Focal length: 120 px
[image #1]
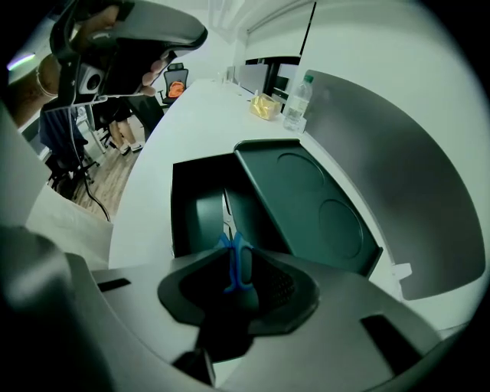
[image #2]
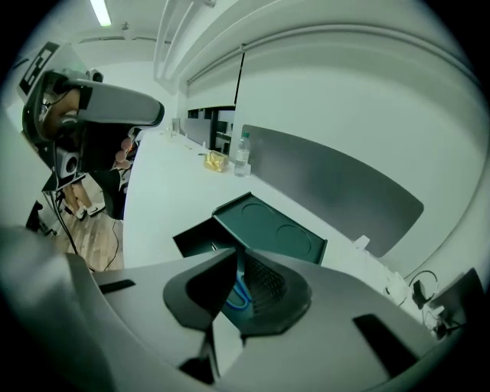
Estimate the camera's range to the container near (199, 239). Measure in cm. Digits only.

25.2

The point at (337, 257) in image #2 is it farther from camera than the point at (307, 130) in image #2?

No

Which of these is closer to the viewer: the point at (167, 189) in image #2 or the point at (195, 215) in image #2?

point at (195, 215) in image #2

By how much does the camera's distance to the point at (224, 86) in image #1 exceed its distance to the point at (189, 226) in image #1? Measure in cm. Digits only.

79.2

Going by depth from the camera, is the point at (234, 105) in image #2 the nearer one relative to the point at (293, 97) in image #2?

No

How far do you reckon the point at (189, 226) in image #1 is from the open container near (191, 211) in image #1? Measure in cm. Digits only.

2.8

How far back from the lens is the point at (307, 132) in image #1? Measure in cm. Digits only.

41.9

